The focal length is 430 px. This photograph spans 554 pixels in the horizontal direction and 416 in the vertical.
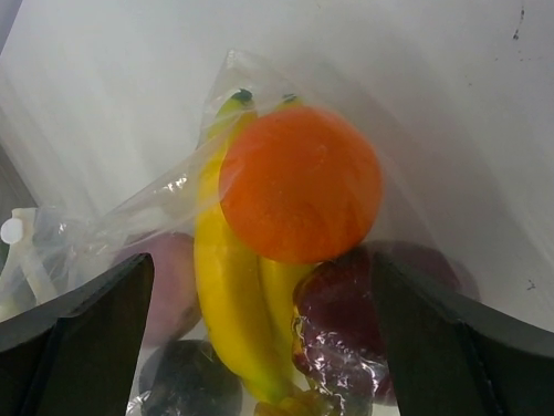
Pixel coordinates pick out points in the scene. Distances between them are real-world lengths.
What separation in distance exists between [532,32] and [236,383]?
0.800 feet

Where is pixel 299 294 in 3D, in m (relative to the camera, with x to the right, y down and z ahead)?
(0.011, 0.042, 0.212)

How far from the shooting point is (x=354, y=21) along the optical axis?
0.847ft

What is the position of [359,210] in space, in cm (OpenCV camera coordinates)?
(3.5, 0.1, 18.5)

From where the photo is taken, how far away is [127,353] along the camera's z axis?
4.78 inches

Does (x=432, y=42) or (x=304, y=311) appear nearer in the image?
(x=304, y=311)

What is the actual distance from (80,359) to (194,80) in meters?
0.285

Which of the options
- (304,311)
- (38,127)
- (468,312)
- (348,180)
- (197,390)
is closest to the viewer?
(468,312)

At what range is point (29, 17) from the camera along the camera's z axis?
1.608 feet

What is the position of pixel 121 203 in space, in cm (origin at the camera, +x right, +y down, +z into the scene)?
(-15.0, -0.5, 41.1)

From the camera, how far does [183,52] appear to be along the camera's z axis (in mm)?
346

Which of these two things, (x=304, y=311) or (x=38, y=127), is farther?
(x=38, y=127)

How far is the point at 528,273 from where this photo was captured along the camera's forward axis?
0.215 m

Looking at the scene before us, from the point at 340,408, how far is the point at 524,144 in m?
0.152

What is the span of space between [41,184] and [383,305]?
0.486m

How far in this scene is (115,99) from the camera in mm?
404

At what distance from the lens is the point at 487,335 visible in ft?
0.256

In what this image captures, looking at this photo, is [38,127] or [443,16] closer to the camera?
[443,16]

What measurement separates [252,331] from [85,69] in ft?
1.098

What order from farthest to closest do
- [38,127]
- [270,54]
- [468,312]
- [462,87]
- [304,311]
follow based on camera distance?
1. [38,127]
2. [270,54]
3. [462,87]
4. [304,311]
5. [468,312]

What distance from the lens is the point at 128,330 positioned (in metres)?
0.122

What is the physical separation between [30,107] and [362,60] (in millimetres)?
427

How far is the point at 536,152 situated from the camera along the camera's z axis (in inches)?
8.23
